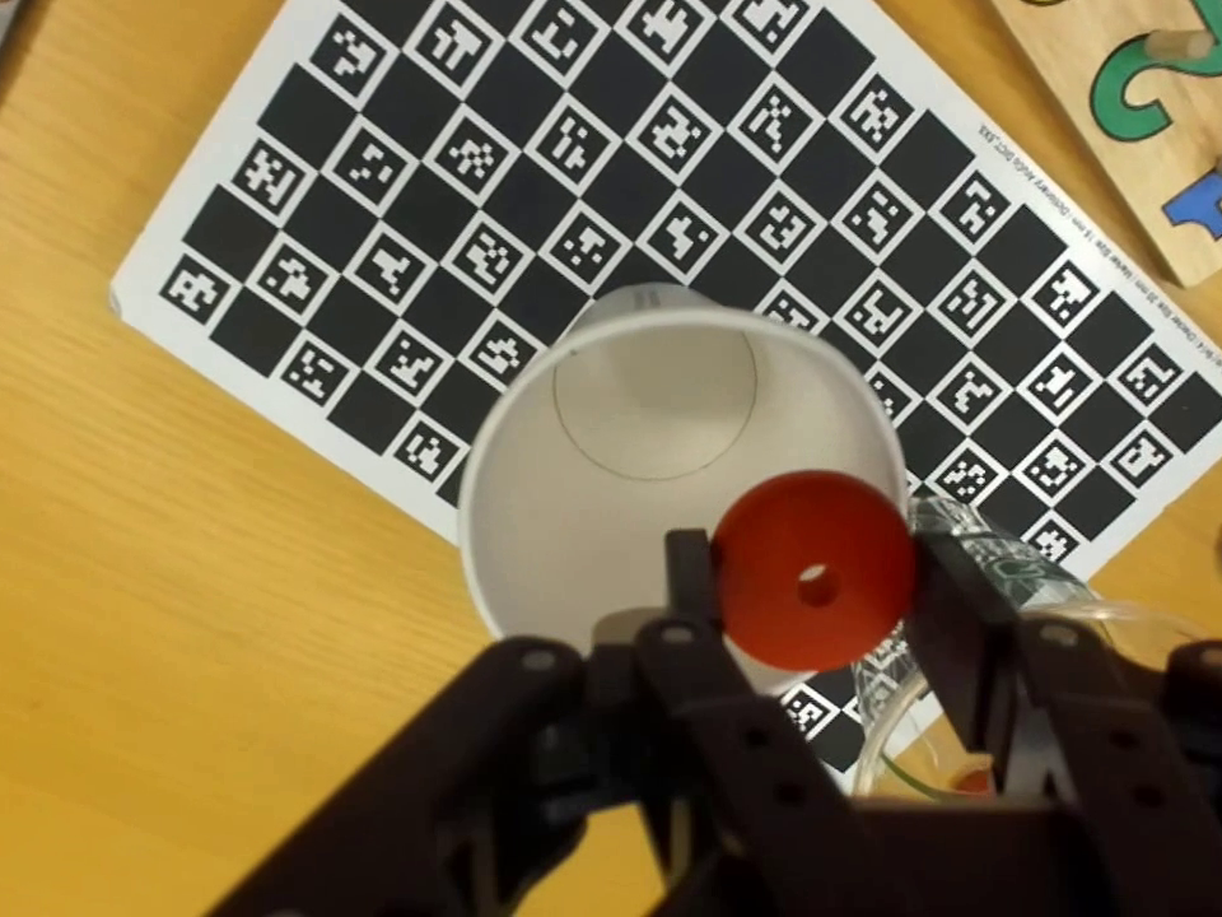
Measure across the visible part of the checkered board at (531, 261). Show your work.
True size ≈ 29.9 cm
Endpoints: (139, 240), (1163, 297)
Size in pixels = √((1163 − 139)² + (297 − 240)²) = 1026 px
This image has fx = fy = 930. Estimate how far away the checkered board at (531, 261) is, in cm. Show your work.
Distance = focal length × true size ÷ size in pixels = 930 × 29.9 ÷ 1026 = 27.1 cm
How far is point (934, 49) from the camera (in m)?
0.256
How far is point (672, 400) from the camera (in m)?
0.280
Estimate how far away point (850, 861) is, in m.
0.077
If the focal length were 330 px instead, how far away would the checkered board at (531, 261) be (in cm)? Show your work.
Distance = focal length × true size ÷ size in pixels = 330 × 29.9 ÷ 1026 = 9.6 cm
